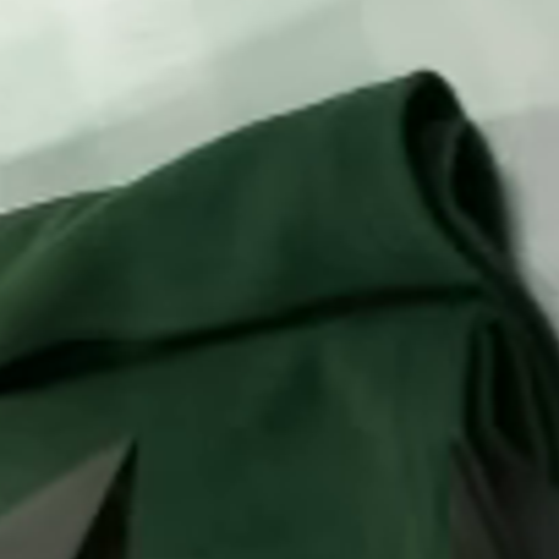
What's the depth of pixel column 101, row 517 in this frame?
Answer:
About 170 millimeters
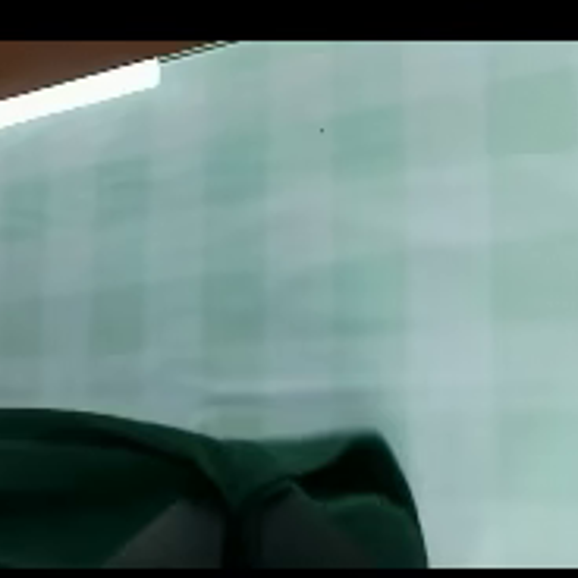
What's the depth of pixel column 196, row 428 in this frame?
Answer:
About 398 millimeters
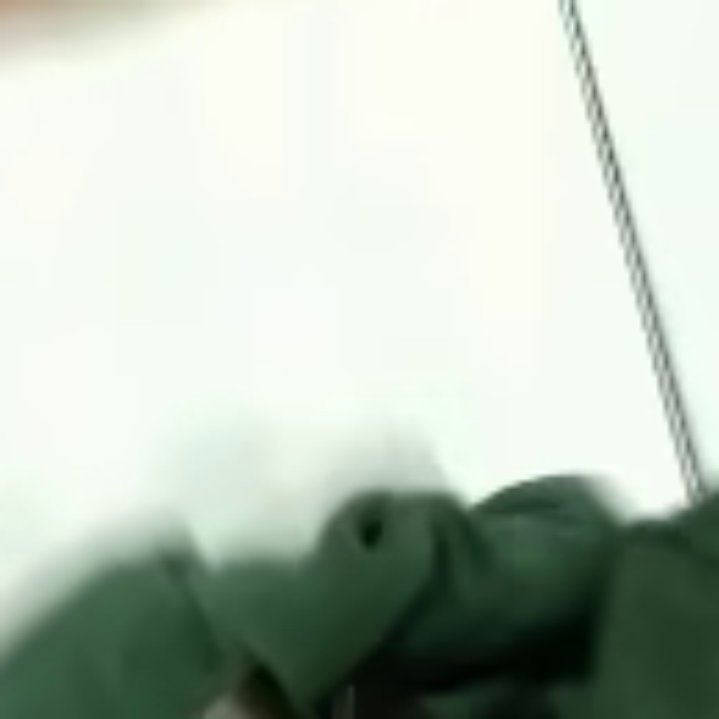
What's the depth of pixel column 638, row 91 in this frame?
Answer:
About 497 millimeters
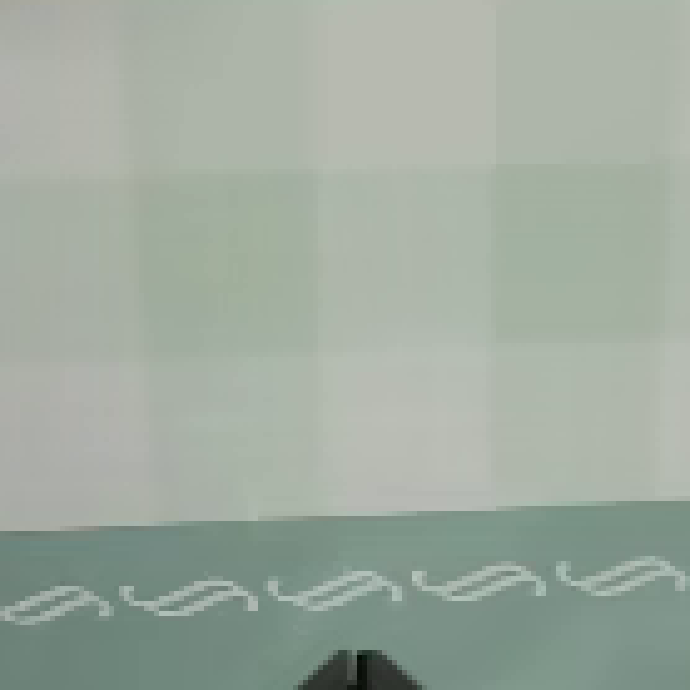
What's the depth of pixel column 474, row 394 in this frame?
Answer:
About 276 millimeters
